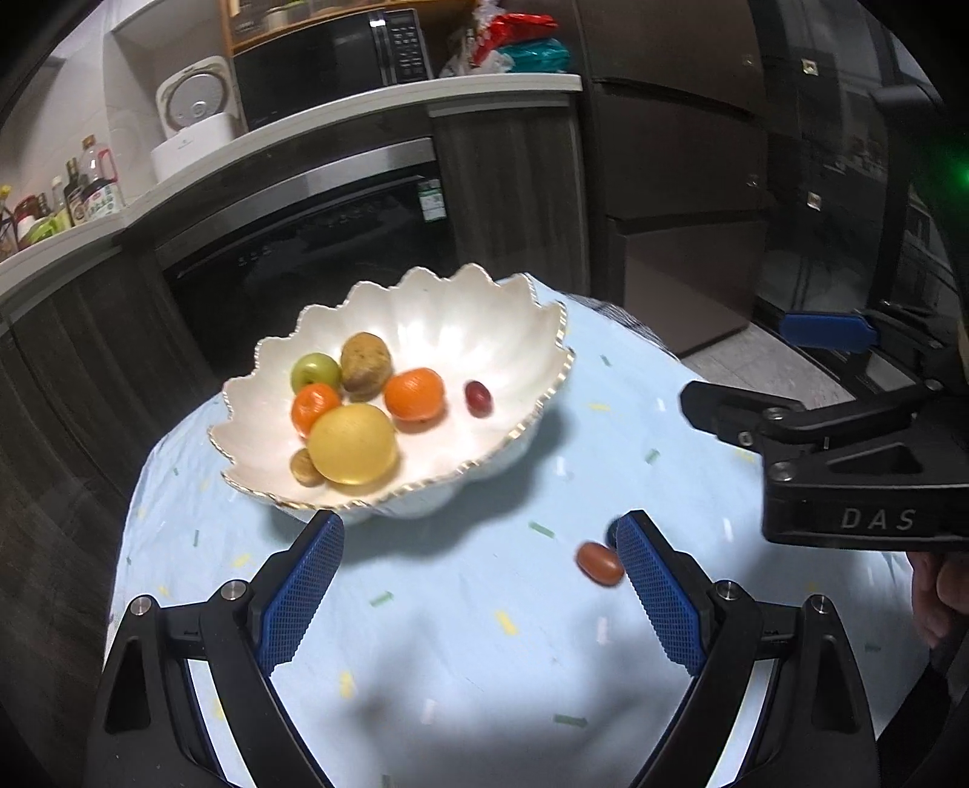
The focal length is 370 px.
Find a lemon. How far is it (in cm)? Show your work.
Location: (351, 444)
Endpoints: (340, 407), (365, 483)
Apparent size = sqrt((365 - 340)^2 + (483 - 407)^2) = 80 px
Actual size: about 5.1 cm
Depth = focal length * actual size / apparent size = 370 * 5.1 / 80 = 23.6 cm
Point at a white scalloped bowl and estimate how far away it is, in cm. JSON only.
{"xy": [466, 327], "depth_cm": 35.9}
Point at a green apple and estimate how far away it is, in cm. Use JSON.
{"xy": [314, 368], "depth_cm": 30.1}
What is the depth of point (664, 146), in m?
0.626
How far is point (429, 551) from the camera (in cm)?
21.3
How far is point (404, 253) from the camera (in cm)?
69.8
